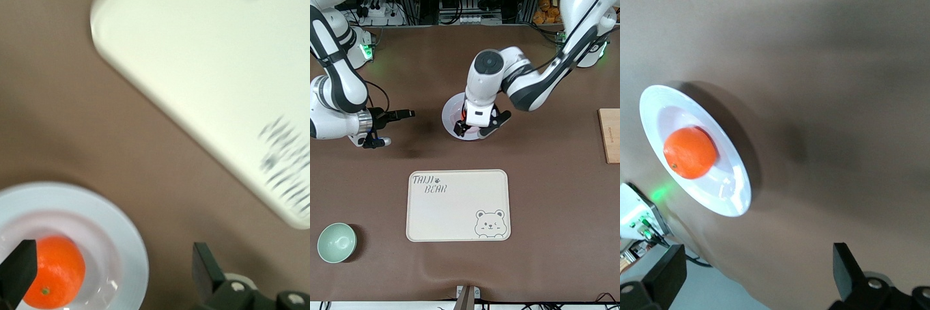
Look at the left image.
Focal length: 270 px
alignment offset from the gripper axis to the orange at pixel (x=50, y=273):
Left: 7.0 cm, down: 6.1 cm.
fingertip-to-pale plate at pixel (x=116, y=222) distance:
13.4 cm.
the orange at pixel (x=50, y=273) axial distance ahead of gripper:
9.1 cm.
